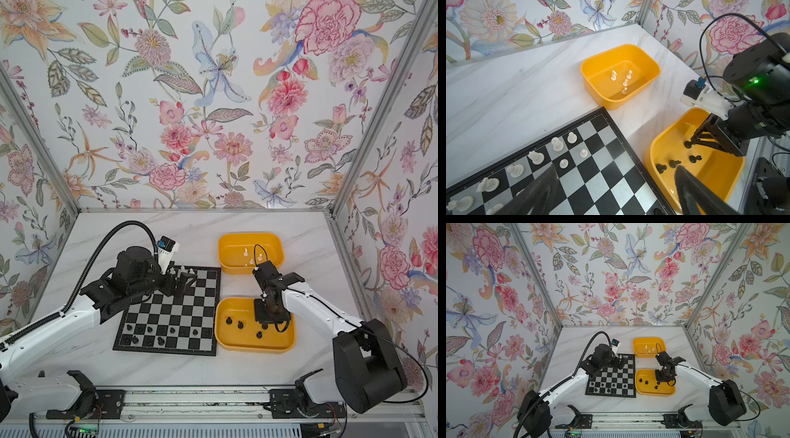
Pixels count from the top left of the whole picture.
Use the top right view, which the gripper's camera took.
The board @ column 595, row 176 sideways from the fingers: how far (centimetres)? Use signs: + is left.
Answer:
4.1
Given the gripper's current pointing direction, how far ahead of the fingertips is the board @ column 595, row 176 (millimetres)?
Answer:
98
